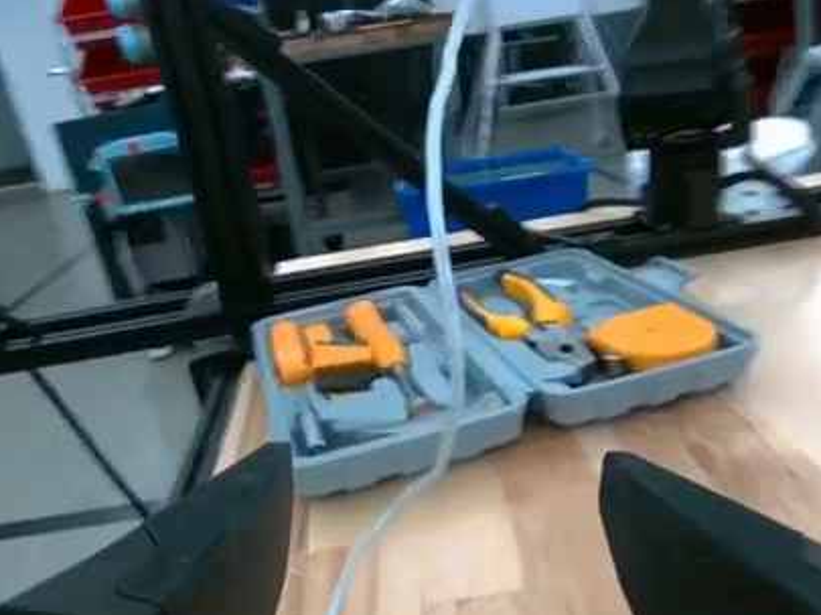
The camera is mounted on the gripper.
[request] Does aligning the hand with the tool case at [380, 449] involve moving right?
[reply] no
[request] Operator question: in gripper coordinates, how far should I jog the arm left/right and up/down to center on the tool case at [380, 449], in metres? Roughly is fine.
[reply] left by 0.02 and down by 0.08
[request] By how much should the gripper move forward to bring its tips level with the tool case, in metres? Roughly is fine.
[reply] 0.17
